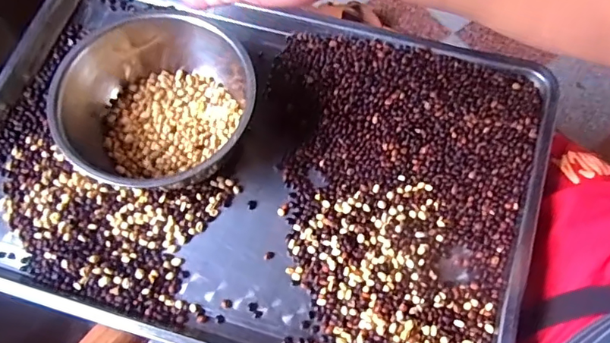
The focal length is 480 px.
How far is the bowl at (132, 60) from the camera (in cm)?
48.6
